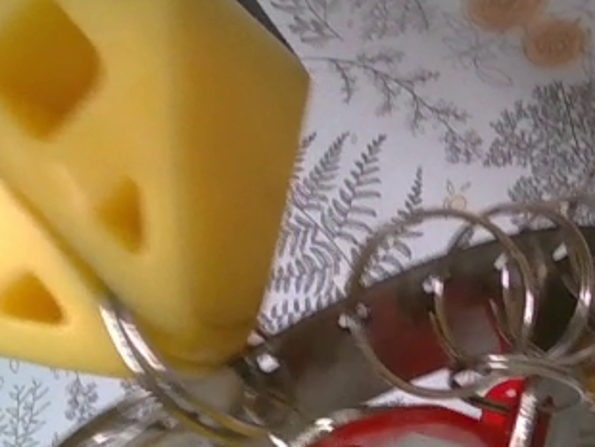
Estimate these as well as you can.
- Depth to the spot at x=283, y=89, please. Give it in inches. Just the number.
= 3.3
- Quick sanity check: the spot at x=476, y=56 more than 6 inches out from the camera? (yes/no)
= yes
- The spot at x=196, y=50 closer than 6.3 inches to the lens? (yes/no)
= yes
